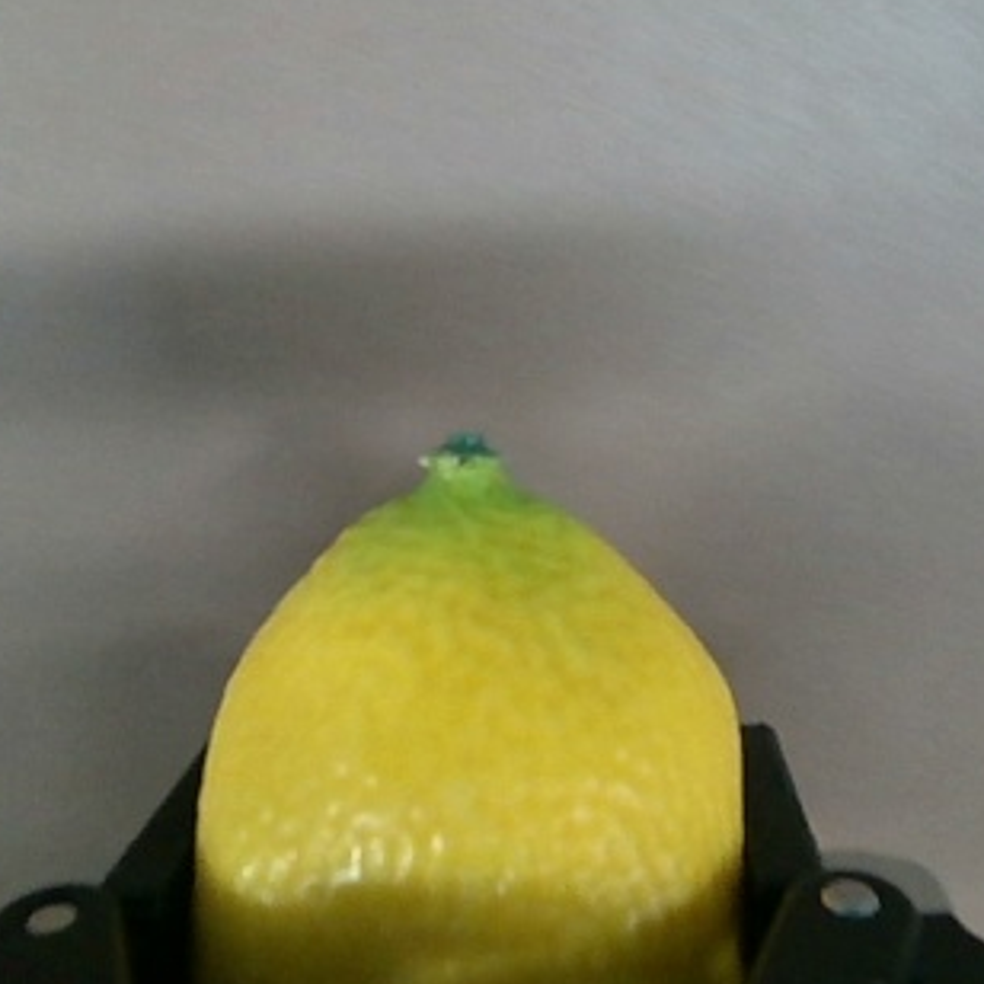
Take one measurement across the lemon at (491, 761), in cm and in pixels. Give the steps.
Real span ≈ 5.1 cm
Opposite edges: (206, 761), (739, 761)
Span in pixels = 739 - 206 = 533 px
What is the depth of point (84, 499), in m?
0.210
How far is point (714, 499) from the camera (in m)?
0.207
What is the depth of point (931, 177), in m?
0.201
